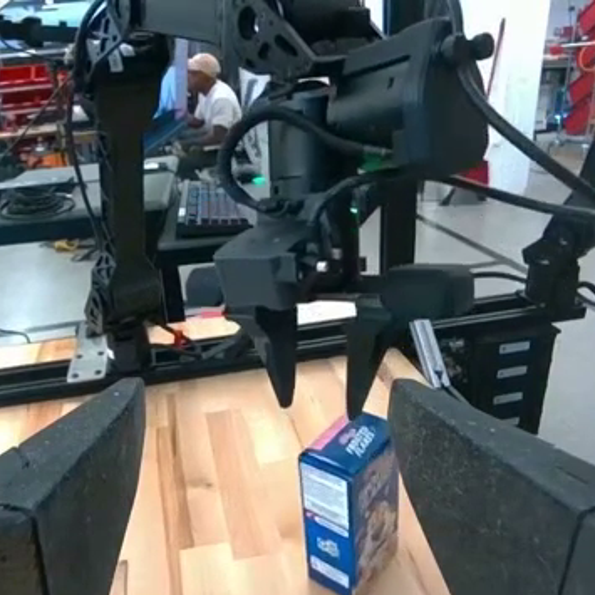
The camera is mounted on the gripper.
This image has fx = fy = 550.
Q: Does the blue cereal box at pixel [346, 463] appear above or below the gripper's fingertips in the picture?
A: below
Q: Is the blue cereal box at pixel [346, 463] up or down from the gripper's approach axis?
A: down
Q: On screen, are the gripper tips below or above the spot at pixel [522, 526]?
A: above
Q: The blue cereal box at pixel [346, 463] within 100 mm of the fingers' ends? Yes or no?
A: no
